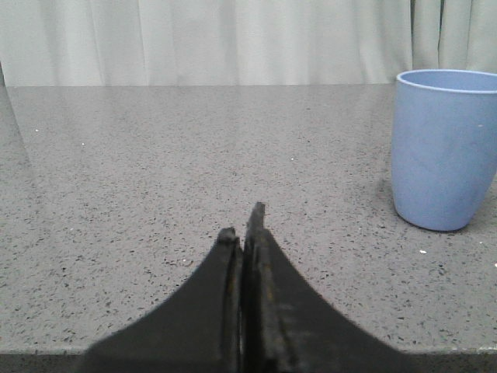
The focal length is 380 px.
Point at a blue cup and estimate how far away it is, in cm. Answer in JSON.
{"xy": [444, 134], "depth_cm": 24.2}
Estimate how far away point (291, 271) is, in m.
0.09
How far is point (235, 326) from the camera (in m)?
0.08
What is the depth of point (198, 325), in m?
0.07
